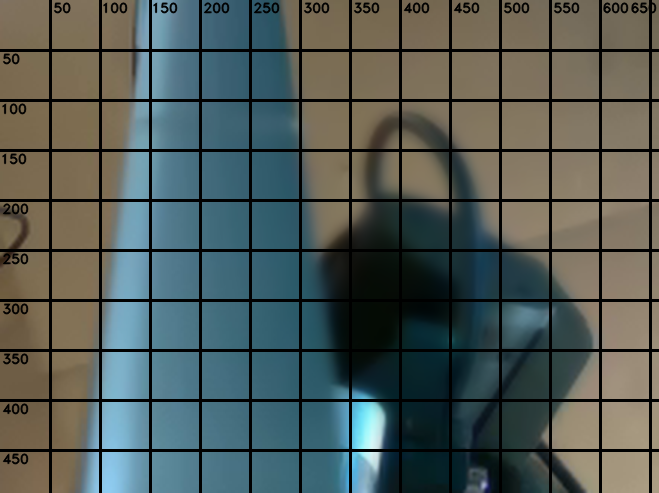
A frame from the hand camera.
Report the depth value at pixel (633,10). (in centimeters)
about 99.0 centimetres
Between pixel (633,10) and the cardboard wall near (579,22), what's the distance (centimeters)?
about 5.2 centimetres
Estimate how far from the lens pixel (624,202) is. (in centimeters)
about 100.9 centimetres
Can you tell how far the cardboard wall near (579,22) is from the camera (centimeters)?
about 99.0 centimetres
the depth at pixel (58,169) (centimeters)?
about 101.2 centimetres
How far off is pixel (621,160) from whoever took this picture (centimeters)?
about 100.5 centimetres
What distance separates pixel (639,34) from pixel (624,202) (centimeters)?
about 16.4 centimetres
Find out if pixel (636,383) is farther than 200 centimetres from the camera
nope
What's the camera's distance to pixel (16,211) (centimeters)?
about 101.5 centimetres
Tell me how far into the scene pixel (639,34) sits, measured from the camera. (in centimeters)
about 99.2 centimetres
